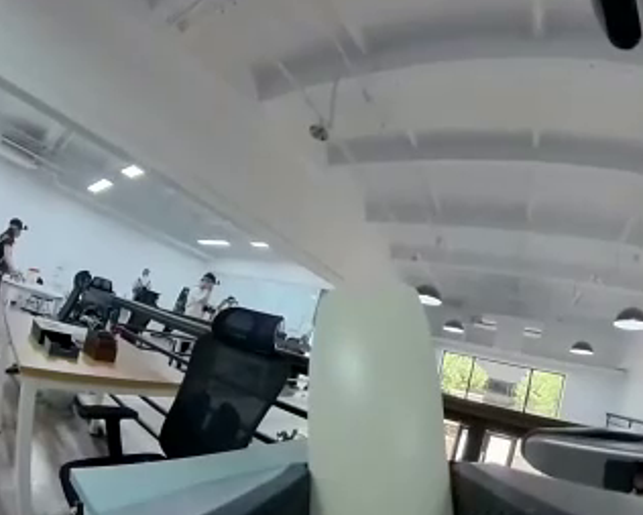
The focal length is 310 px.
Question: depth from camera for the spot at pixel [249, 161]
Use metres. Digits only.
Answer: 3.58

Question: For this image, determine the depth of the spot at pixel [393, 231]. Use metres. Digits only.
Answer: 5.61

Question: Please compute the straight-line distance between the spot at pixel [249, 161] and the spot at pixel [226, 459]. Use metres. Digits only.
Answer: 3.39

